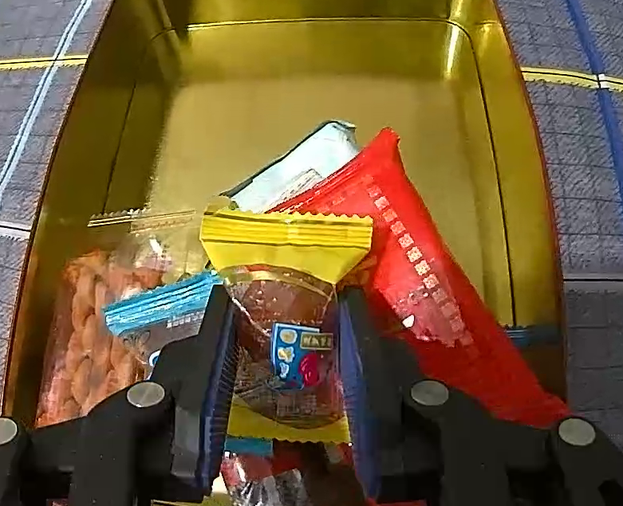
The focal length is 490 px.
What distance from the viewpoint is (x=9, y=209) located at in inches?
8.44

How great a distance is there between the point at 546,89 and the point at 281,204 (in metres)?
0.156

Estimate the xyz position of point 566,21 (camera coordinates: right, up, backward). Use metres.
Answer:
(0.150, 0.127, -0.232)

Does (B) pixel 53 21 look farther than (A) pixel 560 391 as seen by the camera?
Yes

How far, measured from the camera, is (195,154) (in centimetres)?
22.0

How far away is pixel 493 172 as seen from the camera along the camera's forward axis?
20.3cm

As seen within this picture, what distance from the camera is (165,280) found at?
15.5 cm

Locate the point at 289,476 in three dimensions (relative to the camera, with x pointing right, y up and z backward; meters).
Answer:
(-0.006, -0.066, -0.134)

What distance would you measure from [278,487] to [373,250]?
2.94 inches

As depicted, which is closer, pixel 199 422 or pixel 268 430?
pixel 199 422

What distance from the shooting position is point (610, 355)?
0.173m

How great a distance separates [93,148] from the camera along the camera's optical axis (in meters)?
0.190

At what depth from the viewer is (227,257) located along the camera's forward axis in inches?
4.57

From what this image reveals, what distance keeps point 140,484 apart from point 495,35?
198mm

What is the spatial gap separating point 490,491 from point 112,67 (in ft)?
0.708

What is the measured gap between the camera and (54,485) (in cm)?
6.6

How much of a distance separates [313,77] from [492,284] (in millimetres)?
129

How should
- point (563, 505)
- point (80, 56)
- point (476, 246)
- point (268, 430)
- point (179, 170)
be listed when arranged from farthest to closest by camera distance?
point (80, 56)
point (179, 170)
point (476, 246)
point (268, 430)
point (563, 505)

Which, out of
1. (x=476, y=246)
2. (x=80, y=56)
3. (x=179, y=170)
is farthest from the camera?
(x=80, y=56)

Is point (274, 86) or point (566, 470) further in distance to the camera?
point (274, 86)

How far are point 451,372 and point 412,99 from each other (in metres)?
0.145

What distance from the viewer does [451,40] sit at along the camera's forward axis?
23.0 centimetres

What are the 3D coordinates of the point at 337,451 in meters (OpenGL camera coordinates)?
(0.008, -0.060, -0.140)
